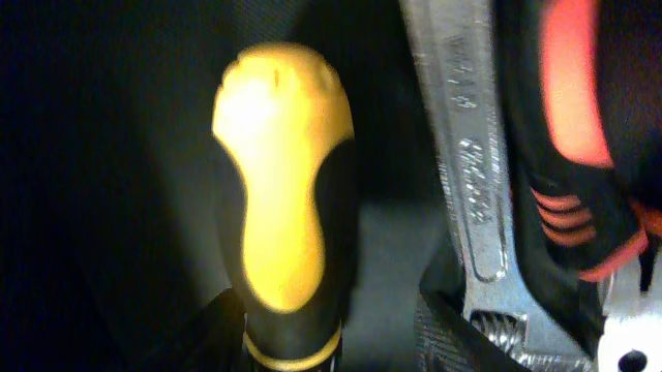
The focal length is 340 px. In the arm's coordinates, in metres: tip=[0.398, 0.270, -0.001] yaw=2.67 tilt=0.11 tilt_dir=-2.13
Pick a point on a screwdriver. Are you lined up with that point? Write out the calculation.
Screwdriver: pixel (283, 129)
Where the gripper would land: (327, 307)
Error right in the picture ≈ -0.008 m
Error up in the picture ≈ 0.053 m
Picture right, in the arm's axes = (cos(yaw), sin(yaw)) = (cos(2.67), sin(2.67)) = (-0.891, 0.454)
Picture up, in the arm's axes = (-sin(yaw), cos(yaw)) = (-0.454, -0.891)
Move = error right × picture right + error up × picture up = -0.008 × (-0.891, 0.454) + 0.053 × (-0.454, -0.891) = (-0.017, -0.051) m
New position = tip + move = (0.398, 0.270) + (-0.017, -0.051) = (0.381, 0.219) m
Distance to move = √((-0.017)² + (-0.051)²) = 0.054 m
Lined up (within 0.02 m)? 0.054 ≥ 0.02, so no
